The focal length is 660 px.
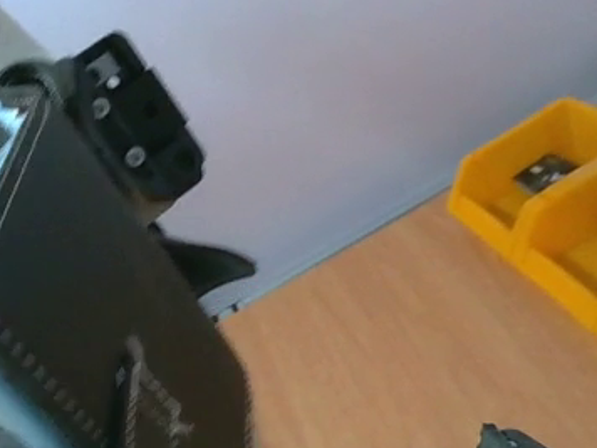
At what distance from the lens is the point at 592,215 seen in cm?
70.2

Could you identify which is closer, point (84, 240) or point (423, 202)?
point (84, 240)

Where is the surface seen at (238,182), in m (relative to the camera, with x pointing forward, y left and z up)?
(0.847, 0.078, 0.054)

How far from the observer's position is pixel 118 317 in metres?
0.134

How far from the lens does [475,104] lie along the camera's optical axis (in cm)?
90.1

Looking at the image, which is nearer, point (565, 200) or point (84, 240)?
point (84, 240)

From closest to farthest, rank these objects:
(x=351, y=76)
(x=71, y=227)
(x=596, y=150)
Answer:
(x=71, y=227) → (x=596, y=150) → (x=351, y=76)

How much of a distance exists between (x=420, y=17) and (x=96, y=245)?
2.434 feet

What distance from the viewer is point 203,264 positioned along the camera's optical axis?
0.238m

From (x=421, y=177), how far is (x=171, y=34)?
402 mm

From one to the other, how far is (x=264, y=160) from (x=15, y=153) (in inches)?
28.31

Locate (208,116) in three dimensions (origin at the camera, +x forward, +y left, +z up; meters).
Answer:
(0.787, 0.108, 0.129)

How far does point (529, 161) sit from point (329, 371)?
338 mm

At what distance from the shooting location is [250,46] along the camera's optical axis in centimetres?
75.9

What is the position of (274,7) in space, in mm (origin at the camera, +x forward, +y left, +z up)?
(744, 28, 243)

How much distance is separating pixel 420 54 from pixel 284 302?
13.87 inches

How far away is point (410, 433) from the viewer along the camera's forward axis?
64.1 centimetres

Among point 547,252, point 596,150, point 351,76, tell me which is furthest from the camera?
point 351,76

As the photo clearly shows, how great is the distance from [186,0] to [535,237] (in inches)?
17.31

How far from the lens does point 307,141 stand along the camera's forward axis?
850 mm

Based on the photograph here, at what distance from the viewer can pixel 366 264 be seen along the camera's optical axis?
0.832m

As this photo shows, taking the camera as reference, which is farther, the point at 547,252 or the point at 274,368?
the point at 274,368

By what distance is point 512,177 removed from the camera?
79.9 cm
